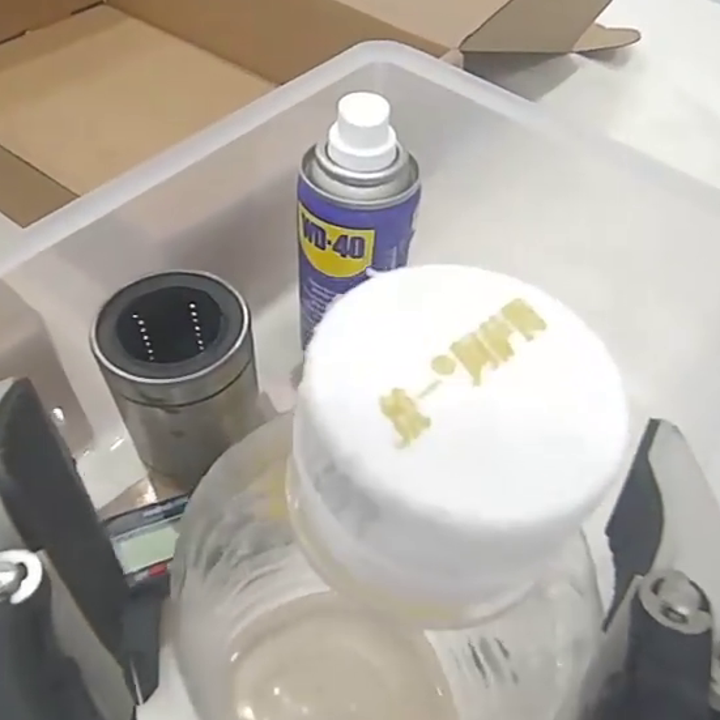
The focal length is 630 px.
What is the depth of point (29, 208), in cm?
29.9
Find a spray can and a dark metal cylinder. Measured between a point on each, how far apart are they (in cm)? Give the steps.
Spray can: pixel (358, 182), depth ~ 20.8 cm
Dark metal cylinder: pixel (173, 407), depth ~ 20.0 cm
Gap across the image ~ 9.5 cm
Depth gap = 20.8 - 20.0 = 0.8 cm
Total distance = sqrt(gap across the image**2 + depth gap**2) = sqrt(9.5**2 + 0.8**2) = 9.5 cm
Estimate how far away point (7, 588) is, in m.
0.086
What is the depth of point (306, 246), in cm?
23.3
